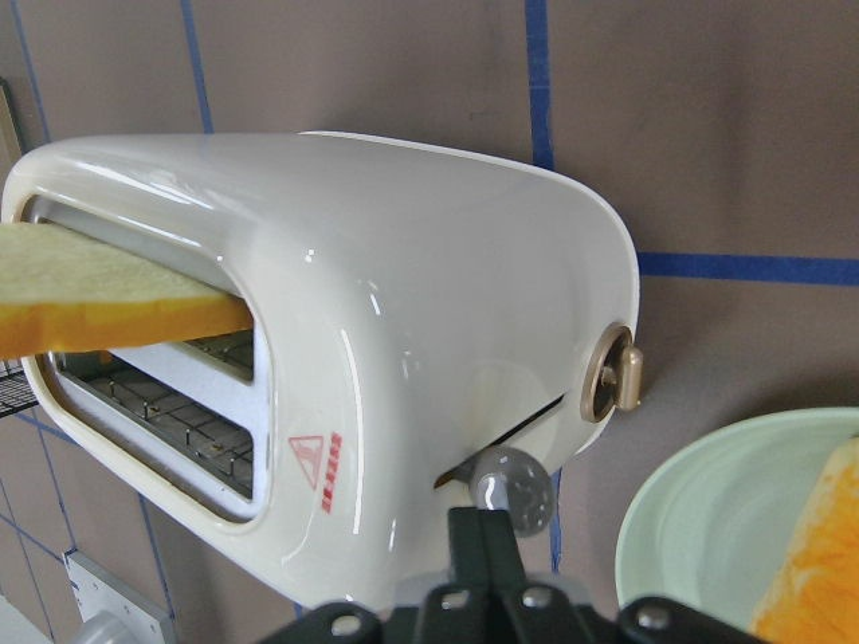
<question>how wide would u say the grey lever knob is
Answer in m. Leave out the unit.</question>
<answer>0.015</answer>
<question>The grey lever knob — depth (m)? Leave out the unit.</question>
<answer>0.154</answer>
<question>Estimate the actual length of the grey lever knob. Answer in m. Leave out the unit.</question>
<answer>0.024</answer>
